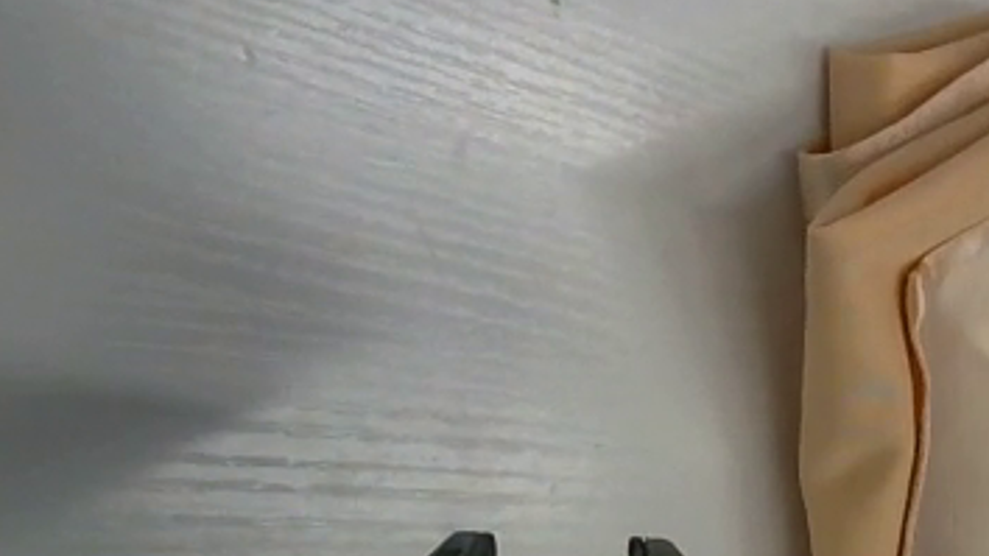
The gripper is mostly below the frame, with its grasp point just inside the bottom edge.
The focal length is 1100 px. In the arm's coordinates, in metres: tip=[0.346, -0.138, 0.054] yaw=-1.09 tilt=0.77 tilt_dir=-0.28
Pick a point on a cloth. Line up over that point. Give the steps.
Cloth: pixel (965, 180)
Spot straight below the gripper: (421, 455)
Error right in the image ≈ 0.095 m
Error up in the image ≈ 0.042 m
Image right, in the arm's axes = (cos(yaw), sin(yaw)) = (cos(-1.09), sin(-1.09)) = (0.462, -0.887)
Image up, in the arm's axes = (-sin(yaw), cos(yaw)) = (0.887, 0.462)
Move = error right · image right + error up · image up = 0.095 · (0.462, -0.887) + 0.042 · (0.887, 0.462) = (0.081, -0.065) m
Target = tip + move = (0.346, -0.138) + (0.081, -0.065) = (0.427, -0.203) m
Length of the move = √(0.081² + (-0.065)²) = 0.104 m
Lined up to begin with (within 0.02 m)? 0.104 ≥ 0.02, so no
